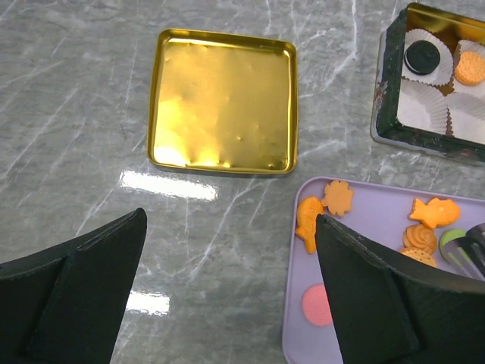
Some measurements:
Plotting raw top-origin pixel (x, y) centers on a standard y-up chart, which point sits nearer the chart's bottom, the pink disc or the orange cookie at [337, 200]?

The orange cookie

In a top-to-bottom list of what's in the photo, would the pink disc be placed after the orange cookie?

Yes

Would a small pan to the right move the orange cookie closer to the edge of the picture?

No

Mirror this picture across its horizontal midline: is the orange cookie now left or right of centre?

Right

